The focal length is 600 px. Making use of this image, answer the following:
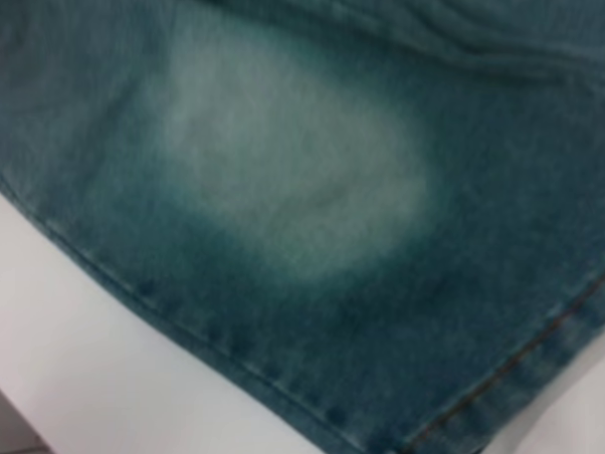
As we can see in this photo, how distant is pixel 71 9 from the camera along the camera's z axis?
15.89 inches

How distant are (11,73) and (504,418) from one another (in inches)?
14.82

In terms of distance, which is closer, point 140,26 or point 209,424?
point 209,424

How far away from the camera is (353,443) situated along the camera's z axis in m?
0.248

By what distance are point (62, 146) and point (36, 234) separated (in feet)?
0.185

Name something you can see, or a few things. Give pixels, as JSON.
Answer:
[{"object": "white bench", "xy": [100, 388]}]

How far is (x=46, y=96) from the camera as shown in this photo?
0.396 meters

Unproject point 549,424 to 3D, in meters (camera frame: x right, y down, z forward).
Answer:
(0.091, 0.073, 0.223)

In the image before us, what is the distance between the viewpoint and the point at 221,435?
0.929ft

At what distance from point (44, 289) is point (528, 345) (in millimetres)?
270

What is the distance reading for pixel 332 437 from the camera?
25.4cm

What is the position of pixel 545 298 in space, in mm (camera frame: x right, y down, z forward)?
(93, 27, 233)

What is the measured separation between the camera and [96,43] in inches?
15.20

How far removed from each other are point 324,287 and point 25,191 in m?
0.219

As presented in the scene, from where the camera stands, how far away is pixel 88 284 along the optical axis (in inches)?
13.52

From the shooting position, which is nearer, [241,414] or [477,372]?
[477,372]

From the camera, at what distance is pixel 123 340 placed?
322mm
